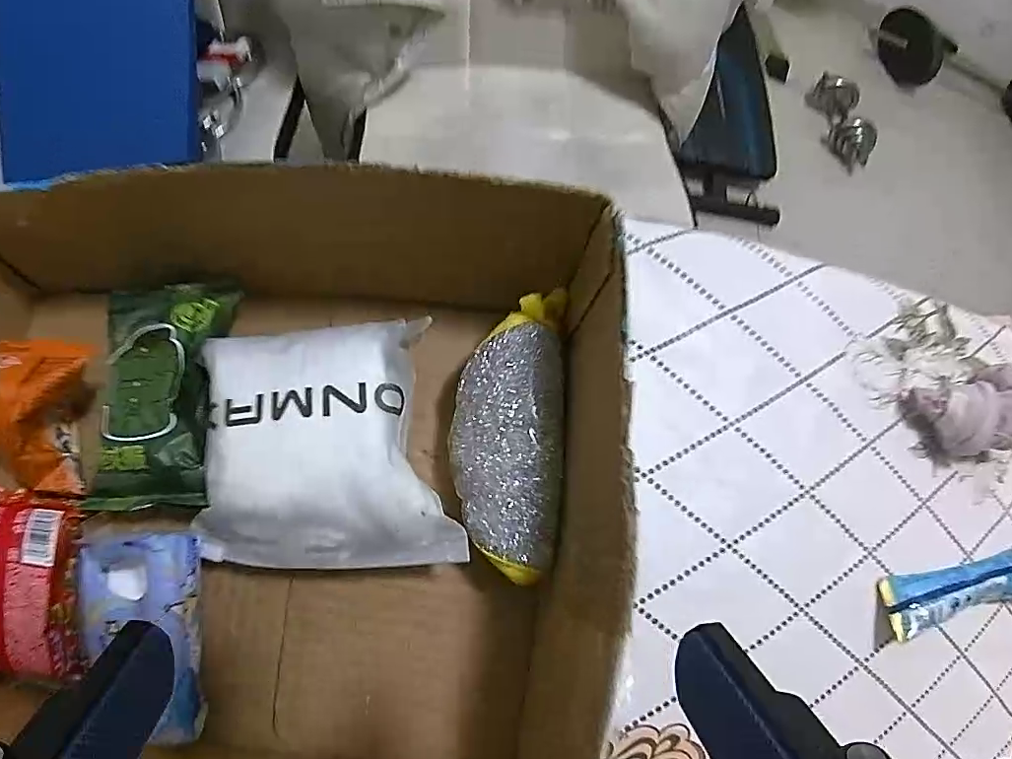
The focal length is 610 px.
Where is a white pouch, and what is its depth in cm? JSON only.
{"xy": [314, 480], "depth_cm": 23.9}
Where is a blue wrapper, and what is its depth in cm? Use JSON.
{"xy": [916, 600], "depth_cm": 26.7}
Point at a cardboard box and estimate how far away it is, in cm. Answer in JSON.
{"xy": [402, 724], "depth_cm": 27.2}
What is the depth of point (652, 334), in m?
0.313
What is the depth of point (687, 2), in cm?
51.6
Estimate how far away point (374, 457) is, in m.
0.239
